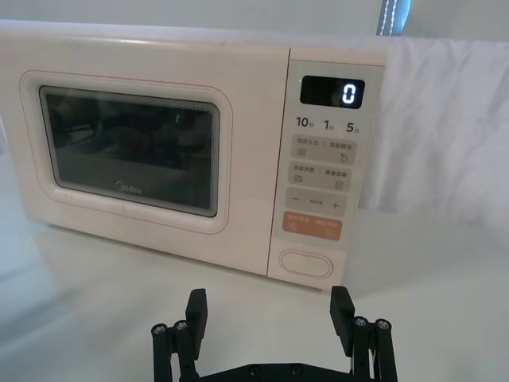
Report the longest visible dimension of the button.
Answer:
5.8 cm
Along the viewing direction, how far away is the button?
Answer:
33.4 cm
